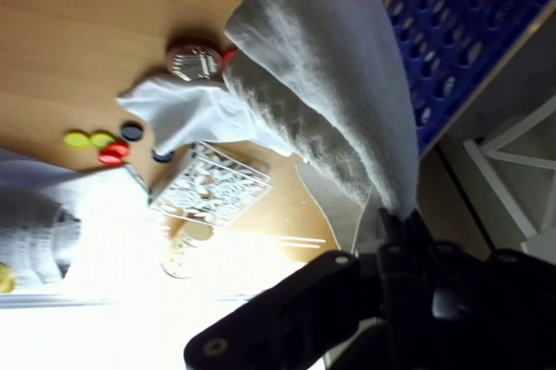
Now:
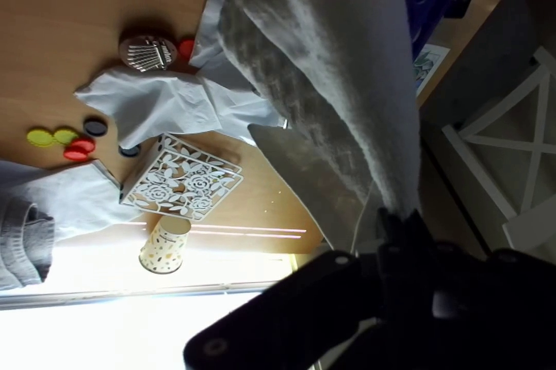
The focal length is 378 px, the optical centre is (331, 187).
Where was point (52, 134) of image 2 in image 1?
[89, 138]
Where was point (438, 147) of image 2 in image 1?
[457, 161]
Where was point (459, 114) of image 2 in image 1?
[482, 129]
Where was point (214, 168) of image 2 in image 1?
[243, 177]
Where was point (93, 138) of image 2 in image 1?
[128, 143]
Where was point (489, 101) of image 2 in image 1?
[513, 117]
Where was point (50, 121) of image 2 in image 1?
[89, 125]
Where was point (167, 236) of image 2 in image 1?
[190, 241]
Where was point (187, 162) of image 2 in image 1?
[217, 170]
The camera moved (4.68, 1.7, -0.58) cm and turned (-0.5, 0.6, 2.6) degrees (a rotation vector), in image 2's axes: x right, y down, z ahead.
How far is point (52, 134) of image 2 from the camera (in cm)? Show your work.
Match in image 1: (89, 138)
Lens distortion: small
With the camera's turn undone = (89, 138) rotated by (0.5, -0.6, -2.6) degrees = (81, 146)
Shift in x = 81 - 52 = 29 px
Pixels from centre = 81 - 331 = -250 px
Depth = (focal length × move right - pixels from centre × move ahead) / shift = (378 × 4.68 - (-250) × (-0.58)) / 29 = (1769.04 - 145) / 29 = 1624.04 / 29 = 56.0 cm
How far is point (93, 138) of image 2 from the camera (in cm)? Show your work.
Match in image 1: (128, 143)
Lens distortion: small
With the camera's turn undone = (128, 143) rotated by (0.5, -0.6, -2.6) degrees = (121, 149)
Shift in x = 121 - 93 = 28 px
Pixels from centre = 121 - 331 = -210 px
Depth = (focal length × move right - pixels from centre × move ahead) / shift = (378 × 4.68 - (-210) × (-0.58)) / 28 = (1769.04 - 121.8) / 28 = 1647.24 / 28 = 58.8 cm
